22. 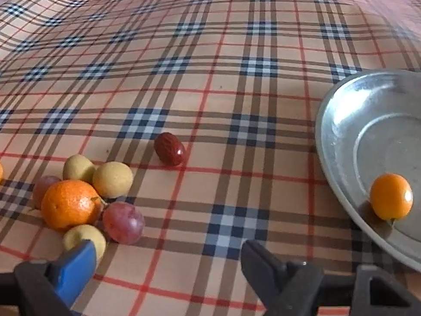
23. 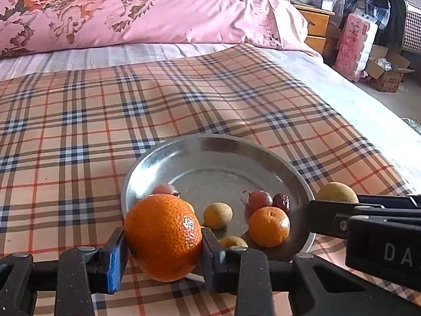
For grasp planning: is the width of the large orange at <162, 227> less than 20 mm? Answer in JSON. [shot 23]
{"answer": false}
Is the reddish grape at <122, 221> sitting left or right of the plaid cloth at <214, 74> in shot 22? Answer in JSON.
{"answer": "left"}
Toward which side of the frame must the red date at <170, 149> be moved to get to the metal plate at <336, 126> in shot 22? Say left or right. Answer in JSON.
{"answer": "right"}
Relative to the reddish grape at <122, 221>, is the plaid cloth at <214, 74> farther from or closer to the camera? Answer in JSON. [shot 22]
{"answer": "farther"}
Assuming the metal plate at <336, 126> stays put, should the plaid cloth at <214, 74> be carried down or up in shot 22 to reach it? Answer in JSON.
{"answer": "down"}
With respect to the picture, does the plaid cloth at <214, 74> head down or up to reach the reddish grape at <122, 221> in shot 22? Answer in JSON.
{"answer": "down"}
